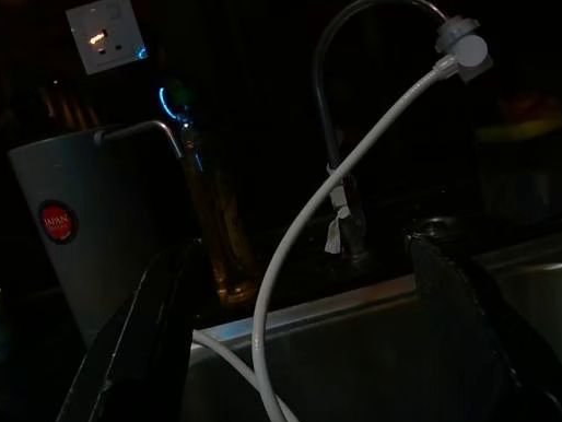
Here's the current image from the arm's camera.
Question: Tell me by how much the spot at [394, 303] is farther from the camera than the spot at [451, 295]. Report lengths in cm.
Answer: 40.6

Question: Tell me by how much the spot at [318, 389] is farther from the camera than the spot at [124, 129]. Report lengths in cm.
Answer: 8.1

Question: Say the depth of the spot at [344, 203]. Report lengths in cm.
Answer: 50.6

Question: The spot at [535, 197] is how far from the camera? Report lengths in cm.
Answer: 52.6

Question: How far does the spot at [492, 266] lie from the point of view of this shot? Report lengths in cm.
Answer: 49.8

